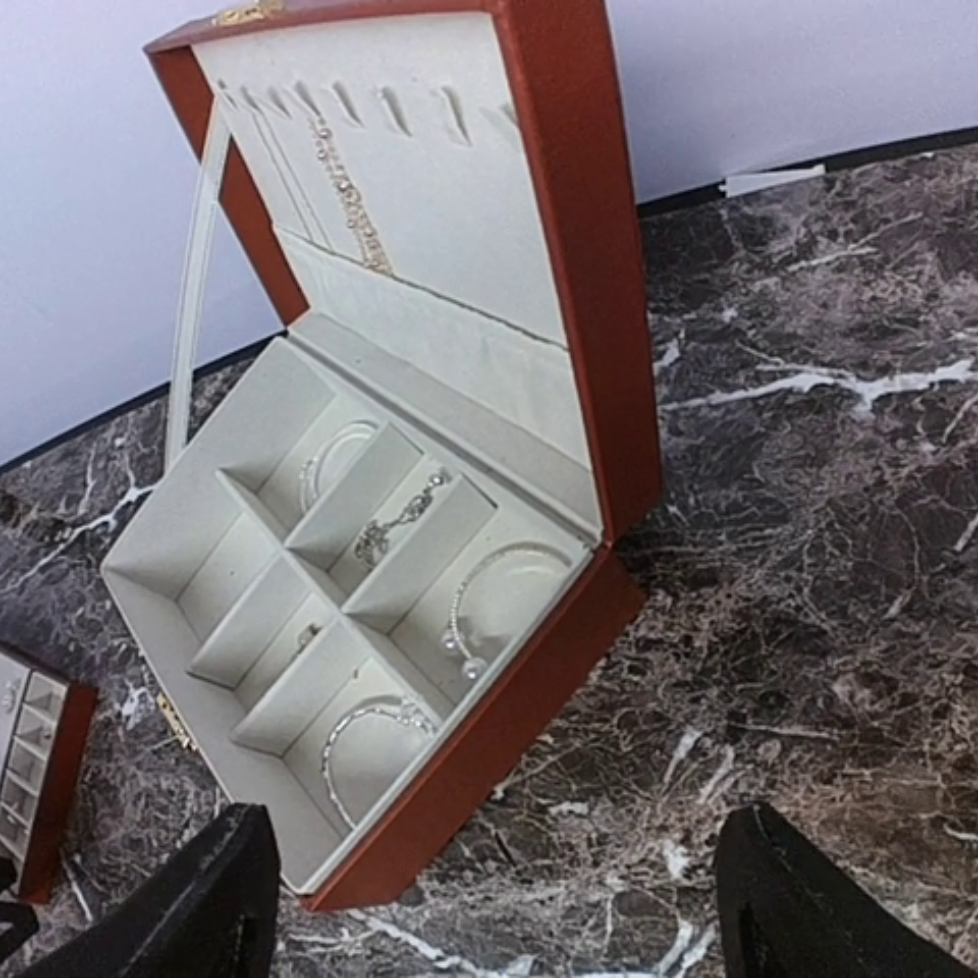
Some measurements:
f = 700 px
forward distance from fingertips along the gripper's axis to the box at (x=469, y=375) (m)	0.20
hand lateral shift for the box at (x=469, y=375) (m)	left by 0.01
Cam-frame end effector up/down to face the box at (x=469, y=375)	up
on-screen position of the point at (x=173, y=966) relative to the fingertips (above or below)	below
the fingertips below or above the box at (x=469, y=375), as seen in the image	below
